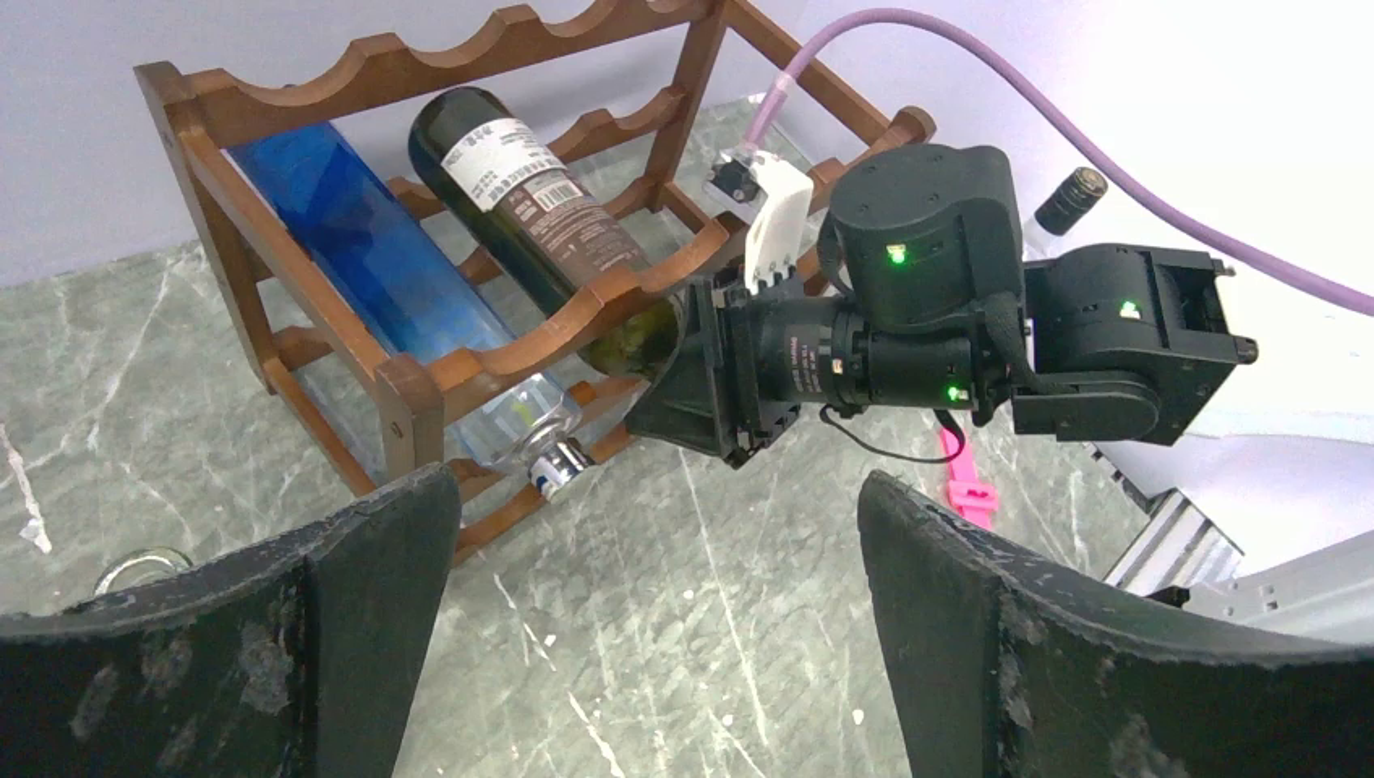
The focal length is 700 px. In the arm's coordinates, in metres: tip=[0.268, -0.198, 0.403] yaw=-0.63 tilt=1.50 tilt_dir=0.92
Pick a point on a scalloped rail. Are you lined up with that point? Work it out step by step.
Scalloped rail: pixel (384, 73)
Going straight down, the gripper lands at: (501, 745)
Error right in the picture ≈ -0.138 m
Error up in the picture ≈ 0.310 m
Picture right, in the arm's axes = (cos(yaw), sin(yaw)) = (cos(-0.63), sin(-0.63)) = (0.808, -0.589)
Picture up, in the arm's axes = (-sin(yaw), cos(yaw)) = (0.589, 0.808)
Move = error right × picture right + error up × picture up = -0.138 × (0.808, -0.589) + 0.310 × (0.589, 0.808) = (0.071, 0.332) m
New position = tip + move = (0.268, -0.198) + (0.071, 0.332) = (0.339, 0.134) m
Length of the move = √(0.071² + 0.332²) = 0.340 m
Lined up (within 0.02 m)? 0.340 ≥ 0.02, so no
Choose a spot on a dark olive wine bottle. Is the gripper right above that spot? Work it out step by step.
Dark olive wine bottle: pixel (556, 242)
Going straight down, the gripper lands at: (501, 745)
Error right in the picture ≈ -0.025 m, ignoring height (the point only appears right of the landing spot because of the viewpoint)
Error up in the picture ≈ 0.229 m
Picture right, in the arm's axes = (cos(yaw), sin(yaw)) = (cos(-0.63), sin(-0.63)) = (0.808, -0.589)
Picture up, in the arm's axes = (-sin(yaw), cos(yaw)) = (0.589, 0.808)
Move = error right × picture right + error up × picture up = -0.025 × (0.808, -0.589) + 0.229 × (0.589, 0.808) = (0.115, 0.200) m
New position = tip + move = (0.268, -0.198) + (0.115, 0.200) = (0.383, 0.002) m
Length of the move = √(0.115² + 0.200²) = 0.231 m
Lined up (within 0.02 m)? 0.231 ≥ 0.02, so no
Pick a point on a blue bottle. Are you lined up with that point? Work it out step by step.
Blue bottle: pixel (417, 303)
Going straight down, the gripper lands at: (501, 745)
Error right in the picture ≈ -0.096 m
Error up in the picture ≈ 0.200 m
Picture right, in the arm's axes = (cos(yaw), sin(yaw)) = (cos(-0.63), sin(-0.63)) = (0.808, -0.589)
Picture up, in the arm's axes = (-sin(yaw), cos(yaw)) = (0.589, 0.808)
Move = error right × picture right + error up × picture up = -0.096 × (0.808, -0.589) + 0.200 × (0.589, 0.808) = (0.040, 0.218) m
New position = tip + move = (0.268, -0.198) + (0.040, 0.218) = (0.308, 0.020) m
Length of the move = √(0.040² + 0.218²) = 0.222 m
Lined up (within 0.02 m)? 0.222 ≥ 0.02, so no
